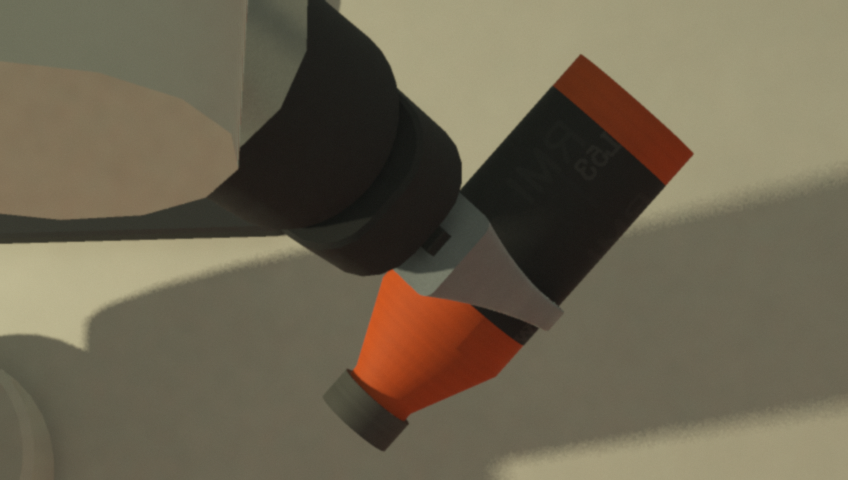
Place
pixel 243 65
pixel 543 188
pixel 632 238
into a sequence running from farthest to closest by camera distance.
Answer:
pixel 632 238
pixel 543 188
pixel 243 65

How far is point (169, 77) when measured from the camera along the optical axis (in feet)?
1.89

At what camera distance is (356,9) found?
1.26m

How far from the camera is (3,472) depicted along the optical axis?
117.7 centimetres

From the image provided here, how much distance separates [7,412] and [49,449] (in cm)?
3.1

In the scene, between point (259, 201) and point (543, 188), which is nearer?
point (259, 201)

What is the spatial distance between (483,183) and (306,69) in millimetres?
206

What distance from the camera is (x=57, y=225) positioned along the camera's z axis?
4.075 ft

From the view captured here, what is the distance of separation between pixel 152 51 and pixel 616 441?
614 mm

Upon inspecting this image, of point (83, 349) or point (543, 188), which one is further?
point (83, 349)

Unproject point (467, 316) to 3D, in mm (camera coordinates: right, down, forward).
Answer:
(15, 27, 870)

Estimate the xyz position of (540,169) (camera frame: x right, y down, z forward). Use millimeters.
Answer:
(40, -24, 869)

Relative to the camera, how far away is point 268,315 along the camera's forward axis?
1214 mm

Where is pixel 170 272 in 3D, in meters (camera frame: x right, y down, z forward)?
(-0.125, 0.016, 1.233)

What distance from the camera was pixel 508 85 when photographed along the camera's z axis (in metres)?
1.23

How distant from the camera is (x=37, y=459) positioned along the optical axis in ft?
3.89

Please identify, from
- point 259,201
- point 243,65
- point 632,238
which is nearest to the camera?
point 243,65

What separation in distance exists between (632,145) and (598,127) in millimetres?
13

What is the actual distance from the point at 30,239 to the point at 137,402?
10.4 cm

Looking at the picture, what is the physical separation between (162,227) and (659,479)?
27.6 cm

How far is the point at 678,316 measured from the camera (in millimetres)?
1168

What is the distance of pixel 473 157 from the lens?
1219mm

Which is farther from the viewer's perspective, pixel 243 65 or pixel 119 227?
pixel 119 227
